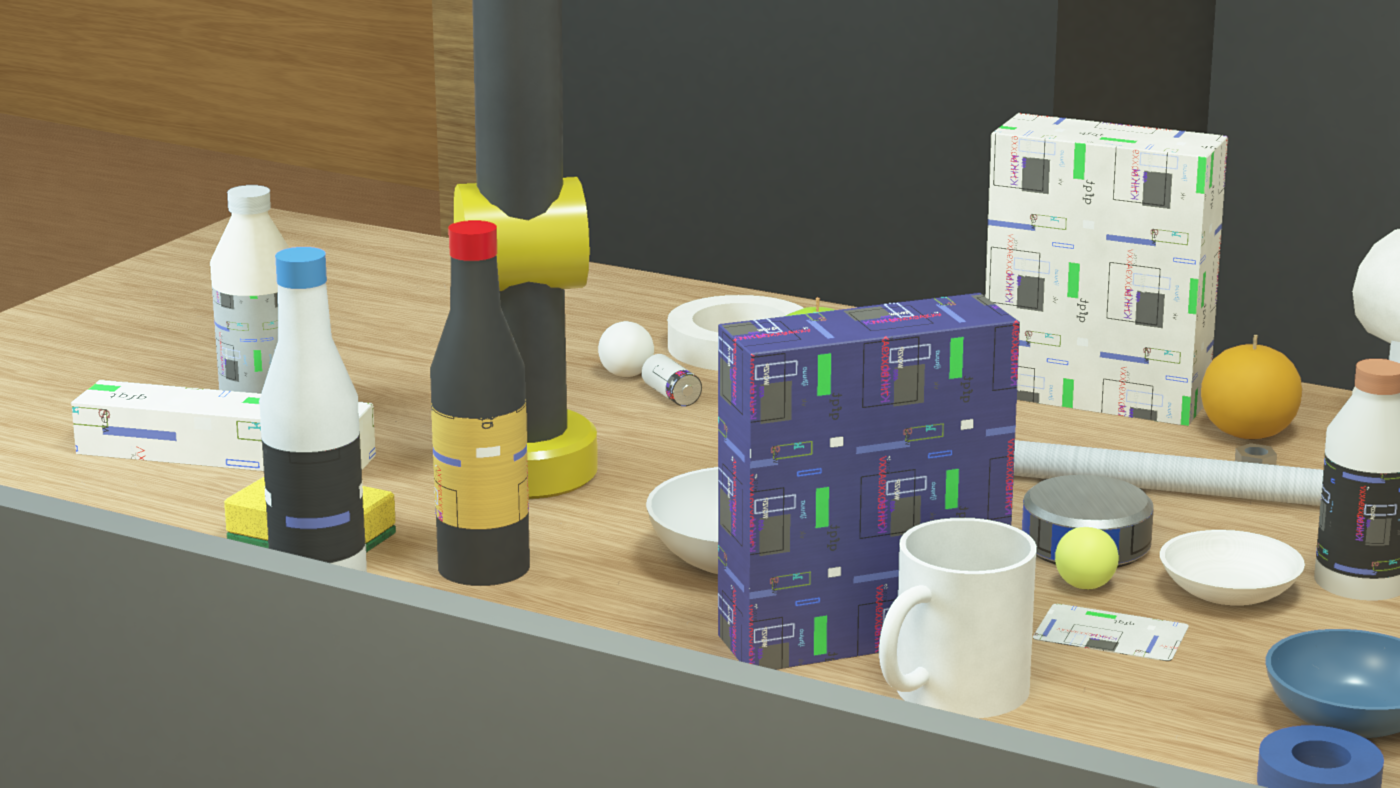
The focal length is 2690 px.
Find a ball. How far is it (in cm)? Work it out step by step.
Location: (625, 349)
Opposite edges: (599, 349), (653, 349)
Apparent size = 653 - 599 = 54 px
Physical size: about 4.1 cm
Depth = focal length * physical size / apparent size = 2690 * 4.1 / 54 = 204.2 cm
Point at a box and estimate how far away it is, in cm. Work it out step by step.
Location: (181, 425)
Opposite edges: (165, 461), (172, 387)
Apparent size = sqrt((172 - 165)^2 + (461 - 387)^2) = 74 px
Physical size: about 5.4 cm
Depth = focal length * physical size / apparent size = 2690 * 5.4 / 74 = 196.3 cm
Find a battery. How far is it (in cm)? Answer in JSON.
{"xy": [672, 380], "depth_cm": 201.0}
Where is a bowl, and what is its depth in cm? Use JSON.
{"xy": [1339, 679], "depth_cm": 157.7}
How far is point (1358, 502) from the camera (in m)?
1.677
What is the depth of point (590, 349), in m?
2.137
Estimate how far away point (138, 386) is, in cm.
194.5
